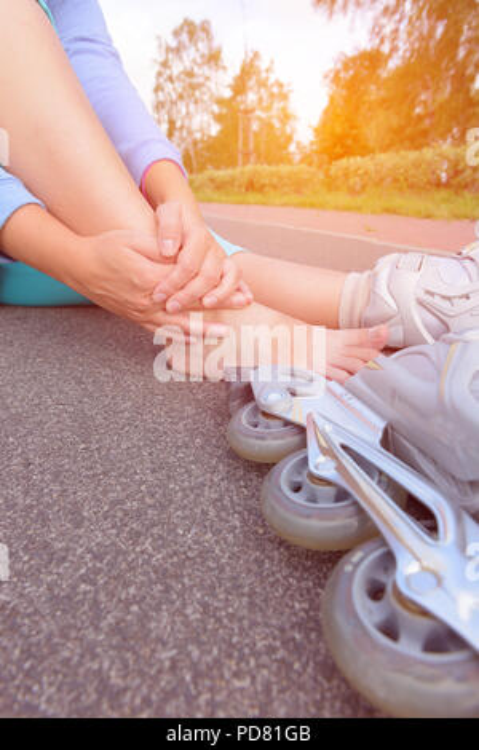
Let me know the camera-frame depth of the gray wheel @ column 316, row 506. 41.3 centimetres
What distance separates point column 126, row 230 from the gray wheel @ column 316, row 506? 31.2 centimetres
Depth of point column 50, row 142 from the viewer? 59.3 centimetres
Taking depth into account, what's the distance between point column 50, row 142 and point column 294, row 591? 45.6 centimetres
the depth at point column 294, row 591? 39.8 centimetres
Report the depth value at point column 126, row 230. 57.7 centimetres
